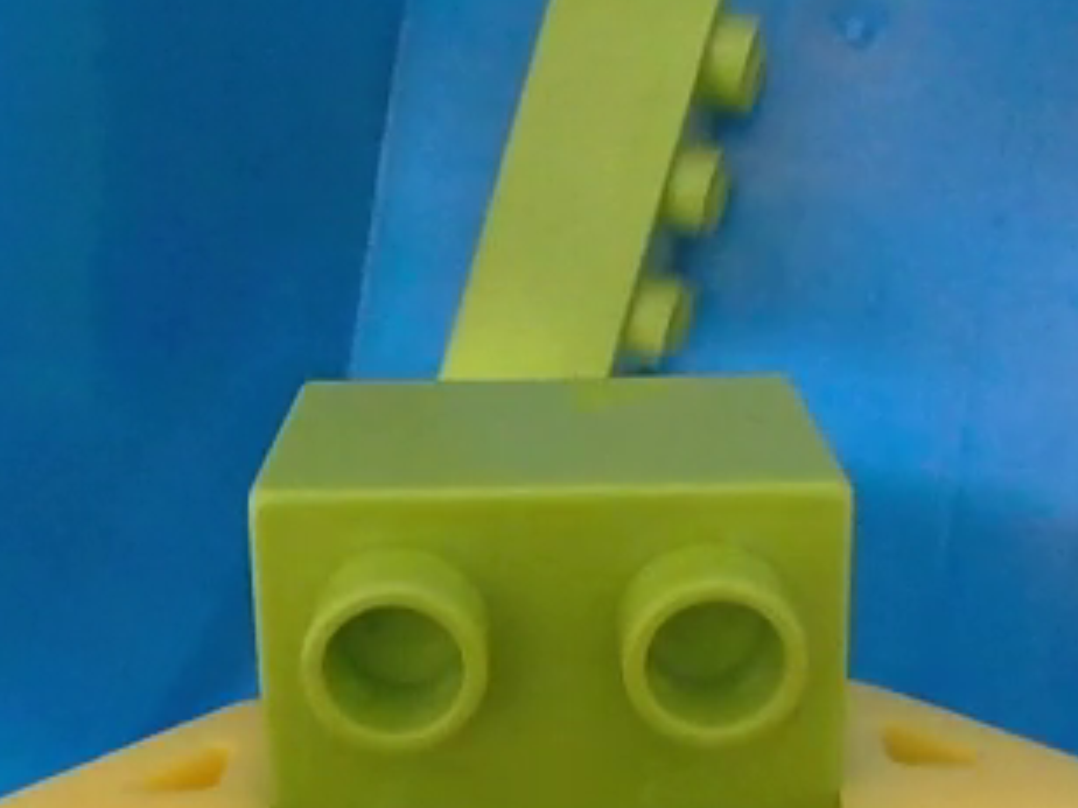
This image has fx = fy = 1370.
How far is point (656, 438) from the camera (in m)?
0.07
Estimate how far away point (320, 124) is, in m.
0.17
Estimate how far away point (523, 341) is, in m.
0.16
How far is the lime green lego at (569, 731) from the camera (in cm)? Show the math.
Actual span ~ 2.9 cm
Opposite edges: (271, 731), (841, 731)
Span in pixels = 841 - 271 = 570 px
Distance = focal length * actual span / span in pixels = 1370 * 2.9 / 570 = 7.0 cm
